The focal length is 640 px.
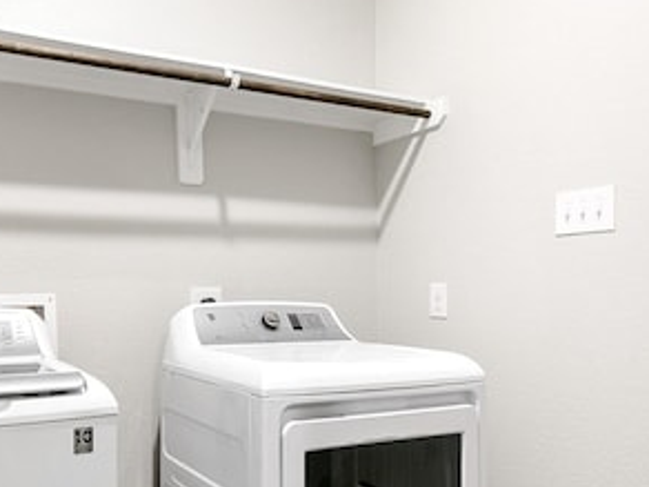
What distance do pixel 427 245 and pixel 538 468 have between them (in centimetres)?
80

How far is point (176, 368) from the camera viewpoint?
1736mm

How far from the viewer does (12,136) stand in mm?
1796

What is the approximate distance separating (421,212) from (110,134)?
1.12 metres

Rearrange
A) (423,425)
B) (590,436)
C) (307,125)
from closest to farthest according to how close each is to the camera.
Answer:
(423,425) < (590,436) < (307,125)

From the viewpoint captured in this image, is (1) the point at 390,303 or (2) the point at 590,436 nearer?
(2) the point at 590,436

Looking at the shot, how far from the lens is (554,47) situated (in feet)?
6.56

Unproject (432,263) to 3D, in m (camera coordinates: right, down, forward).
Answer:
(0.36, 0.08, 2.33)

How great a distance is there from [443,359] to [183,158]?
3.46 ft

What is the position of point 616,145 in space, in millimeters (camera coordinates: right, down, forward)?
(736, -245, 1841)

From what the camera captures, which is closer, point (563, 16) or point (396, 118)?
point (563, 16)

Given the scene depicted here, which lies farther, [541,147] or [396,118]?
[396,118]

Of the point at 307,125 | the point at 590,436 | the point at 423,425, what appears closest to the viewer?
the point at 423,425

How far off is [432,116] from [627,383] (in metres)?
1.04

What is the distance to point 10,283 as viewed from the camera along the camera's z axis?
175 centimetres

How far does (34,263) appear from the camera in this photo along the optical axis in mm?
1798

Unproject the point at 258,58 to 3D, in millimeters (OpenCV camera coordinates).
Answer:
(-248, -650, 2317)

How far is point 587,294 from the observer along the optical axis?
188 centimetres

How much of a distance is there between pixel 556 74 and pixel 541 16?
189mm

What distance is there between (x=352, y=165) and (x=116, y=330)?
1.11 metres

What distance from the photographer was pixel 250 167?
2.27 metres

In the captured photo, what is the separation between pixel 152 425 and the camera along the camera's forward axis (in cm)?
198

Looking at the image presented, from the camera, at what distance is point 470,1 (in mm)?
2256
